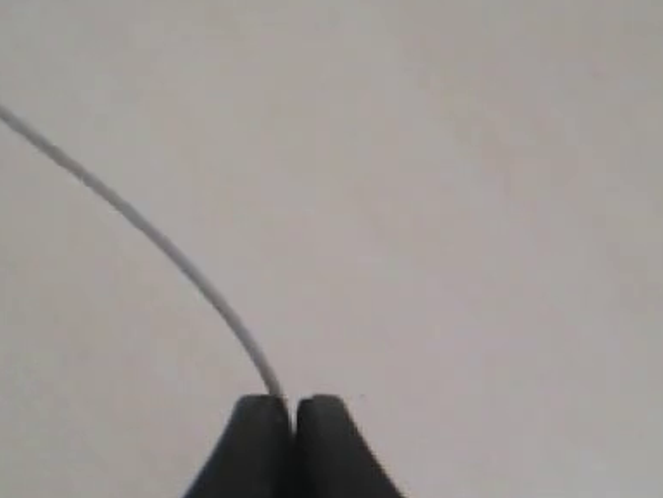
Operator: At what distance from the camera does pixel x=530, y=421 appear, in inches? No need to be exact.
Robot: 12 inches or so.
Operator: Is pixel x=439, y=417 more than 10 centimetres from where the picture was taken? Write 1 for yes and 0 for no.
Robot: 1
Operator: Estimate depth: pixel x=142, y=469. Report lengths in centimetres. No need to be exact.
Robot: I'd estimate 26 centimetres.
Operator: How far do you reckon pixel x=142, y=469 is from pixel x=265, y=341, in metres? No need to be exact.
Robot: My estimate is 0.05 metres.
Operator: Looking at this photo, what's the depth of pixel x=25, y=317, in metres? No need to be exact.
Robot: It's roughly 0.24 metres from the lens.
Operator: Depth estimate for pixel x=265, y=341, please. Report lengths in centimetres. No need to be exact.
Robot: The camera is 27 centimetres from pixel x=265, y=341.
